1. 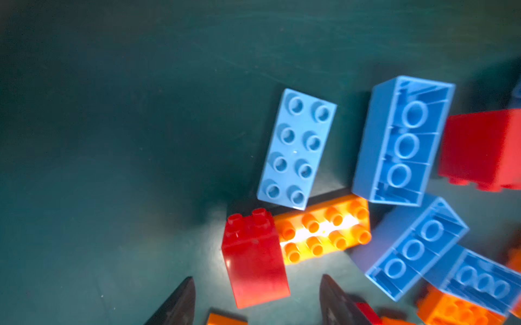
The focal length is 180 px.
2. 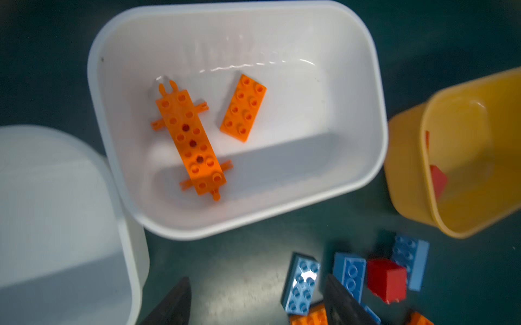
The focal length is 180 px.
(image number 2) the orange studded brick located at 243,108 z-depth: 197 millimeters
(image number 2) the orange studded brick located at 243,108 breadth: 31 millimeters
